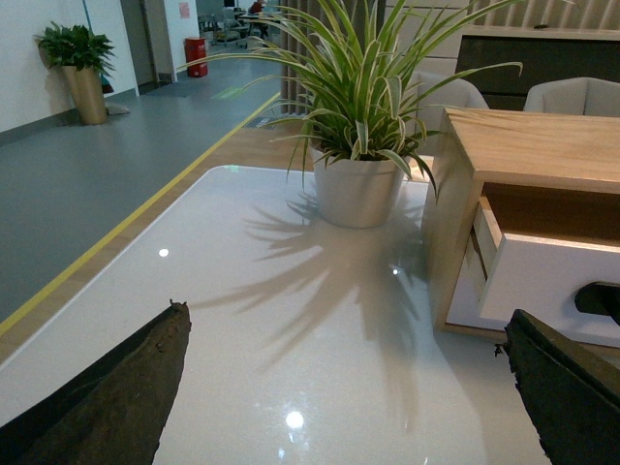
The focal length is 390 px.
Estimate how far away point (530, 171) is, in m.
0.361
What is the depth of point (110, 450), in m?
0.069
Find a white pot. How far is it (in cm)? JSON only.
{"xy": [357, 189], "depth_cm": 62.8}
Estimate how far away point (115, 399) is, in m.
0.069
